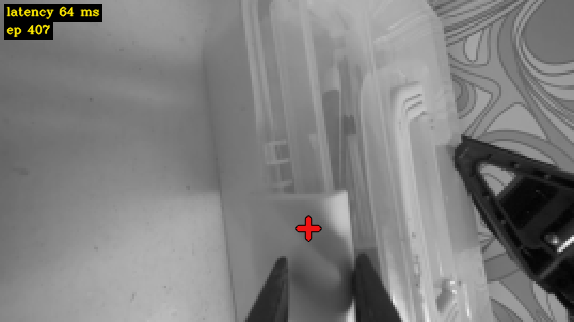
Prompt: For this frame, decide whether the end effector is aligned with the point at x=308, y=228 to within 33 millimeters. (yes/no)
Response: Yes.

